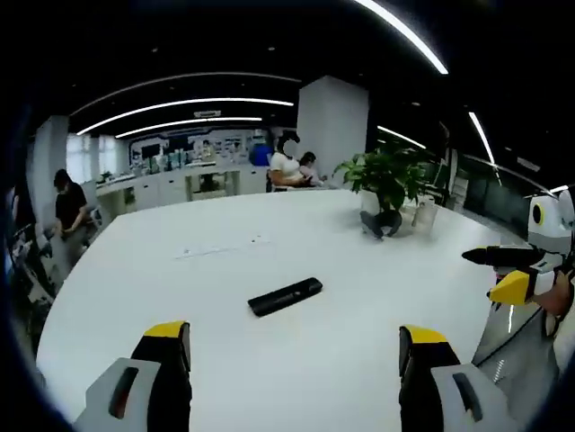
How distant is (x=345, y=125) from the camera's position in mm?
2649

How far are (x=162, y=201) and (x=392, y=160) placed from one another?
2554 mm

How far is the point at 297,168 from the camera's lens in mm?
1923

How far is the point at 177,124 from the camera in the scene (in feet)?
10.743

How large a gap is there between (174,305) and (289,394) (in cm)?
25.9

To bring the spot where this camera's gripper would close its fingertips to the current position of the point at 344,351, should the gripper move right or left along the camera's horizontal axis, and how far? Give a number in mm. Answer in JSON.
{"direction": "right", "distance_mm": 74}

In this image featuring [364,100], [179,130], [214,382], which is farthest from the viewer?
[179,130]

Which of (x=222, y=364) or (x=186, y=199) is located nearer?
(x=222, y=364)

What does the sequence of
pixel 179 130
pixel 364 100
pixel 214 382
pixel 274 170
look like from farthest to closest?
pixel 179 130, pixel 364 100, pixel 274 170, pixel 214 382

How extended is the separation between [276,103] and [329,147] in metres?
2.424

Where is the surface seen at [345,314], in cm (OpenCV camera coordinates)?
(8.7, 15.0, 31.1)

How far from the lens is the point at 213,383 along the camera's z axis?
0.563 feet

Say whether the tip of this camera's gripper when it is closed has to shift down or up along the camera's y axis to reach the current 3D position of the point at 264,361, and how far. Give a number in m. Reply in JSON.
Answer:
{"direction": "down", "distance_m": 0.133}

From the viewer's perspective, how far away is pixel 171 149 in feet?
11.245

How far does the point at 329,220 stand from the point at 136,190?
2.511 metres

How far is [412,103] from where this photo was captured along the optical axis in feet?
7.703

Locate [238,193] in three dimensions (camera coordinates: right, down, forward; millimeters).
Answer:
(-845, -531, 2629)

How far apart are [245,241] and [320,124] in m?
2.775

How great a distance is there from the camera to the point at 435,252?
1.738ft

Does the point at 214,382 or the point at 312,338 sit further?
the point at 312,338

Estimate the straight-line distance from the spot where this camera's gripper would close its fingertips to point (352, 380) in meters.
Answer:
0.184

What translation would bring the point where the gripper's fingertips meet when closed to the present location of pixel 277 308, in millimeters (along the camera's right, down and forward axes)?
(-32, 86, 192)

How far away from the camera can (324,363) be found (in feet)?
0.725

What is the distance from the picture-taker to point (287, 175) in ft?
6.136

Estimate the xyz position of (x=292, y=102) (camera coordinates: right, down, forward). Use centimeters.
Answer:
(-10.3, -291.5, 360.9)

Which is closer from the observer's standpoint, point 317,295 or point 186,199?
point 317,295

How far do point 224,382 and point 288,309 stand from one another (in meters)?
0.176
